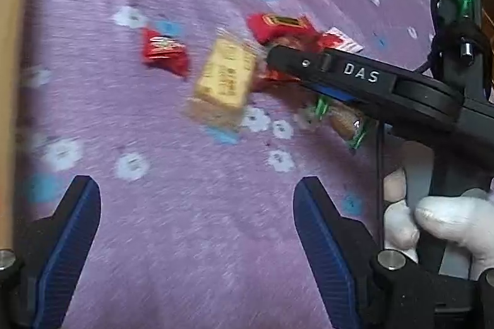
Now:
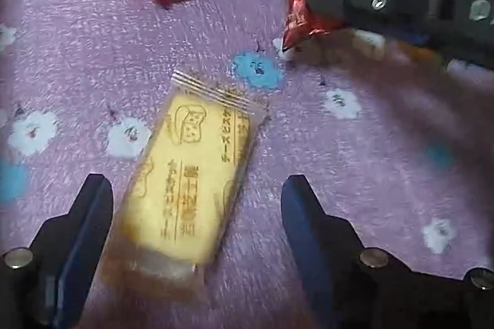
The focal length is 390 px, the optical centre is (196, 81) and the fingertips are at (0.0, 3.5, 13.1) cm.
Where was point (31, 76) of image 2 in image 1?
[60, 111]
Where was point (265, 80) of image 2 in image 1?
[227, 138]
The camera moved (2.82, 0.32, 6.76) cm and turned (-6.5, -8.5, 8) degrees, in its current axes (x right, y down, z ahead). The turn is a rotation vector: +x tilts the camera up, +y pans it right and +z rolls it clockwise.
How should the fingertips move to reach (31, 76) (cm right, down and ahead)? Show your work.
Same point in image 1: (60, 111)
Lens distortion: significant, but it mostly cancels in the depth
With the camera's turn undone = (60, 111) rotated by (6.5, 8.5, -8) degrees = (125, 80)
Disparity in x = 125 − 31 = 94 px
Pixels from centre = 125 − 196 = -71 px
Depth = (focal length × move right − pixels from centre × move ahead) ÷ disparity = (390 × 2.82 − (-71) × 6.76) ÷ 94 = (1099.8 − (-479.96)) ÷ 94 = 1579.76 ÷ 94 = 16.8 cm
Right of the camera ≈ -7.6 cm
Down from the camera ≈ -0.2 cm
Offset = (right, down, depth) − fingertips = (-7.6, -0.2, 16.8) − (0.0, 3.5, 13.1) = (-7.6, -3.7, 3.7) cm
Between the fingers? no
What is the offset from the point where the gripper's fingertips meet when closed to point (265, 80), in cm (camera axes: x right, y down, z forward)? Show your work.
Same point in image 1: (227, 138)
Lens distortion: small
With the camera's turn undone = (227, 138) rotated by (6.5, 8.5, -8) degrees = (290, 85)
Disparity in x = 290 − 265 = 25 px
Pixels from centre = 290 − 196 = 94 px
Depth = (focal length × move right − pixels from centre × move ahead) ÷ disparity = (390 × 2.82 − 94 × 6.76) ÷ 25 = (1099.8 − 635.44) ÷ 25 = 464.36 ÷ 25 = 18.6 cm
Right of the camera = (x − centre x) × depth ÷ focal length = (265 − 196) × 18.6 ÷ 390 = 3.3 cm
Down from the camera = (y − centre y) × depth ÷ focal length = (80 − 81) × 18.6 ÷ 390 = 0.0 cm
Offset = (right, down, depth) − fingertips = (3.3, 0.0, 18.6) − (0.0, 3.5, 13.1) = (3.3, -3.5, 5.5) cm
Between the fingers? no
